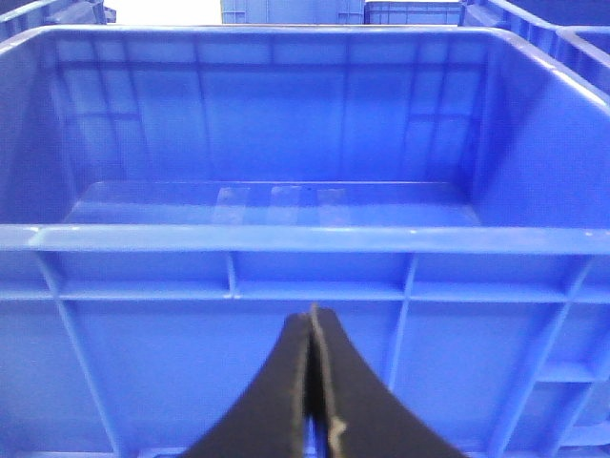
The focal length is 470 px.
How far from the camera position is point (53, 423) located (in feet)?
0.731

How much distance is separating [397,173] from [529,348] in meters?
0.290

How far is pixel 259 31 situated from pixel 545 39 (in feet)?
0.811

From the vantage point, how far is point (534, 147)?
1.087 feet

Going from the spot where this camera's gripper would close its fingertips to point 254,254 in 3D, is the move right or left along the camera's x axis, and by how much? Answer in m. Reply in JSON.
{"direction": "left", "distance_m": 0.020}

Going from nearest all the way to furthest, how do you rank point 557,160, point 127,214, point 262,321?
point 262,321
point 557,160
point 127,214

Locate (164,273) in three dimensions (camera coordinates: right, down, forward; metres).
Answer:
(-0.053, 0.020, 0.172)

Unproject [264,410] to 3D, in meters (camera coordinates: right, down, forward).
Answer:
(-0.007, 0.030, 0.073)

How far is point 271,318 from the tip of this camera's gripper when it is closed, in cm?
7.1

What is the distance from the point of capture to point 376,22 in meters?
1.185

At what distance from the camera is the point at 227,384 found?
21.0 centimetres

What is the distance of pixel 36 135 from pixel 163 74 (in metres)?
0.116

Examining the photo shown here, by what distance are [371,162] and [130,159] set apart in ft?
0.784

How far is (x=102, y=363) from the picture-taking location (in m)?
0.201

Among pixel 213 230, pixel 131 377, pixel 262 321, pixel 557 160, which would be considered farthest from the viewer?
pixel 557 160

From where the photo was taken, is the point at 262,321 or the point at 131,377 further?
the point at 131,377

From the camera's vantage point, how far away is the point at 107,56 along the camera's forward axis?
0.411 m

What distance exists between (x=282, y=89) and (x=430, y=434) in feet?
1.275

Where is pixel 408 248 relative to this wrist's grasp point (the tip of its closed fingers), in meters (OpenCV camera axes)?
(0.033, -0.022, 0.043)

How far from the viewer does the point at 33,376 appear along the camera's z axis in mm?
204

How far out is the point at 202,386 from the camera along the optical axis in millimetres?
211

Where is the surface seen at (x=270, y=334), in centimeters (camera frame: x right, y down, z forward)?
(-1.6, 4.7, 19.2)

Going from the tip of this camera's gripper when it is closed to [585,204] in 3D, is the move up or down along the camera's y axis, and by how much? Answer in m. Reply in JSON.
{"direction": "up", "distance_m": 0.040}

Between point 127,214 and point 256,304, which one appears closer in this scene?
point 256,304

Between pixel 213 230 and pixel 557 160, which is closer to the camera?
pixel 213 230

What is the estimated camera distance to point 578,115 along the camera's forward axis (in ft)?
0.925

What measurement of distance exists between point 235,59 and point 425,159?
0.661 feet
